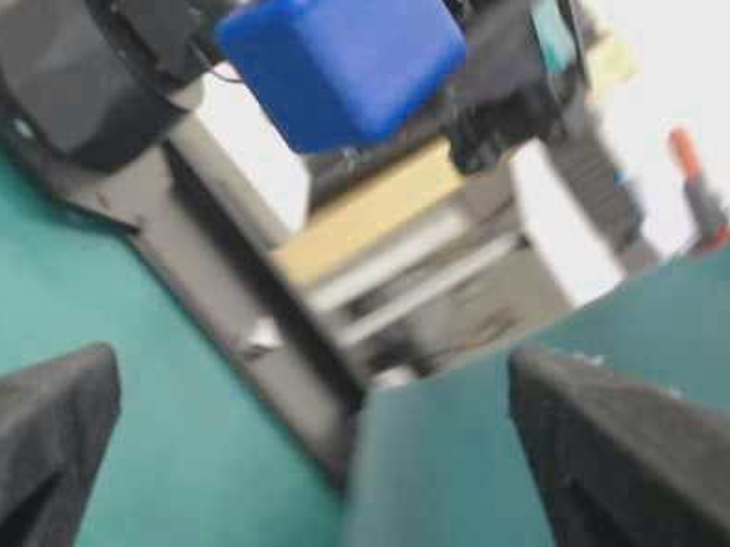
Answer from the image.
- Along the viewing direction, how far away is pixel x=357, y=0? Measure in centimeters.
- 29.9 centimeters
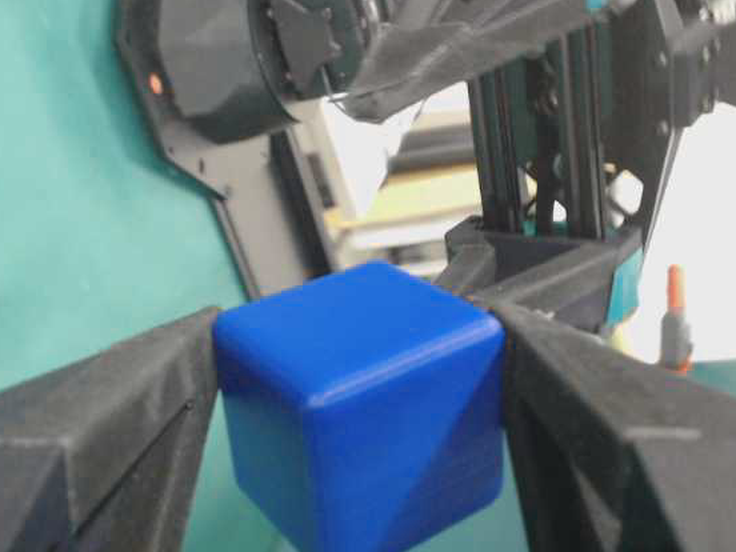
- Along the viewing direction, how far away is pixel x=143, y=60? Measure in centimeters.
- 57.1 centimeters
